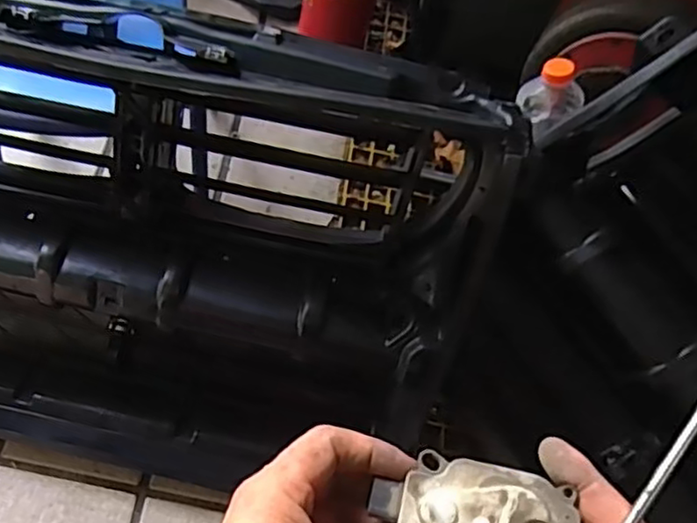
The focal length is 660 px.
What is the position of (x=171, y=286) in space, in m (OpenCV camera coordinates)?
(-0.206, 0.030, 0.734)

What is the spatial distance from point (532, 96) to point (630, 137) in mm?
150

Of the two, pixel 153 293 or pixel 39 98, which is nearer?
pixel 153 293

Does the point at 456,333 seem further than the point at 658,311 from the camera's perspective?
No

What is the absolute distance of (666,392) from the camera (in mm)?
840

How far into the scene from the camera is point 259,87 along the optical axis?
2.036 feet

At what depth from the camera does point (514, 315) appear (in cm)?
92.8

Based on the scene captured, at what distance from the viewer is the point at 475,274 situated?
2.216ft

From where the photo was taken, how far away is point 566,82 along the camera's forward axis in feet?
3.457

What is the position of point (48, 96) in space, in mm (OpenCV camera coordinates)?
(-417, -229, 874)

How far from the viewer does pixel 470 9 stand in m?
1.269

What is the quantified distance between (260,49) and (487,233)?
29.3cm

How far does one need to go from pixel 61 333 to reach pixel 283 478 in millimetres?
641

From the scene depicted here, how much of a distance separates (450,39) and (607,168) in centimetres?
43.1

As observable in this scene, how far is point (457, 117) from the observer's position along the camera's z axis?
2.067ft

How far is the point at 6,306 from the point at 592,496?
2.567 feet

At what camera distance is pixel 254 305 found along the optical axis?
29.41 inches

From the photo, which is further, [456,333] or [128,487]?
[128,487]

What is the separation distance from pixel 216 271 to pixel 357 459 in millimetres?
462

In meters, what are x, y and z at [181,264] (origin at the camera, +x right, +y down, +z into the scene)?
(-0.197, 0.005, 0.747)

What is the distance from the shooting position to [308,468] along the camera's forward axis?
1.035 ft
